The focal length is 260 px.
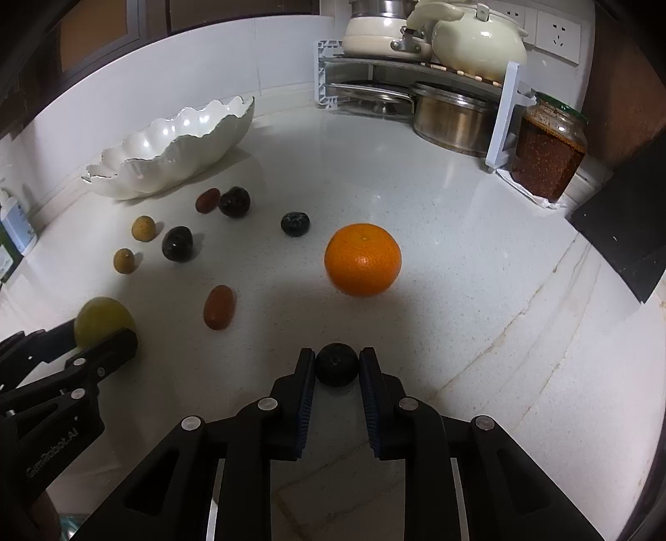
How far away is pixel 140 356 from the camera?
0.13 metres

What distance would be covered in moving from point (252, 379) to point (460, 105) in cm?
39.4

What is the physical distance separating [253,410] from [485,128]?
42.6cm

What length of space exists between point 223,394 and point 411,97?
18.39 inches

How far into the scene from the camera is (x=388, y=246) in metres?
0.14

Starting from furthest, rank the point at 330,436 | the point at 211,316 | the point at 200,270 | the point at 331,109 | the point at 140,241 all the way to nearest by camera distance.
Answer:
the point at 331,109, the point at 140,241, the point at 200,270, the point at 211,316, the point at 330,436

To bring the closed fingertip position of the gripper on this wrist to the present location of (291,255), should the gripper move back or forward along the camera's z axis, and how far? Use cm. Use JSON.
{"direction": "forward", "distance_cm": 5.1}

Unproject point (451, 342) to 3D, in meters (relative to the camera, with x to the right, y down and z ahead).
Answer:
(0.067, 0.033, 0.137)

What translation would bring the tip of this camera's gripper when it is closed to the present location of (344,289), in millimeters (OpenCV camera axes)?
(3, -34, 23)

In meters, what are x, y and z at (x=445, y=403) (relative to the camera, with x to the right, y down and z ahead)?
(0.057, 0.061, 0.115)

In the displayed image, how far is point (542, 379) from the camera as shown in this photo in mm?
116

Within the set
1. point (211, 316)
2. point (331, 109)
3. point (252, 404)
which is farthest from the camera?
point (331, 109)

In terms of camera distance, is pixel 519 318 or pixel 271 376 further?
pixel 519 318

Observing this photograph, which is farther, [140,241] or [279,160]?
[279,160]

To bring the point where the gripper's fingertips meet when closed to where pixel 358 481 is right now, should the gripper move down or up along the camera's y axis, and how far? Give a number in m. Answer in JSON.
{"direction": "down", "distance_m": 0.053}

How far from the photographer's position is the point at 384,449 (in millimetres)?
61

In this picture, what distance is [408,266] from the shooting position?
0.574ft

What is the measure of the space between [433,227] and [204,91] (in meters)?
0.51

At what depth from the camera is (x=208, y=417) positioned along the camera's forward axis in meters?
0.11

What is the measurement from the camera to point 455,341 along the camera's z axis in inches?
5.43

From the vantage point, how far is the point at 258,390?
121mm

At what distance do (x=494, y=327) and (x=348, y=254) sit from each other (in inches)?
4.15

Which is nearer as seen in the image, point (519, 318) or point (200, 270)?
point (519, 318)

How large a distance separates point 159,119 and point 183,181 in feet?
0.79

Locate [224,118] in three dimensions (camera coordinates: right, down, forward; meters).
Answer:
(-0.123, -0.184, 0.217)

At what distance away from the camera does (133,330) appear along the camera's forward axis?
0.403 feet

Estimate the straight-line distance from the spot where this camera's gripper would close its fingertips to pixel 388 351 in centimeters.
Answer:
2.8
